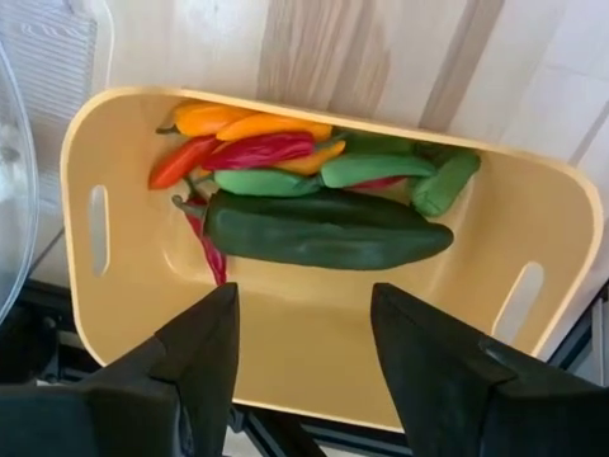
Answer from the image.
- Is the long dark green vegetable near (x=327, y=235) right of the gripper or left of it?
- right
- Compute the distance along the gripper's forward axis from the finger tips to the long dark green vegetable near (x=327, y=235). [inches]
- approximately 3.9 inches
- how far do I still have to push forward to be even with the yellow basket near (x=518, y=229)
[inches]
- approximately 3.2 inches
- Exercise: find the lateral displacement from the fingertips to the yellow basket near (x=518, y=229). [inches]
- 4.1 inches right
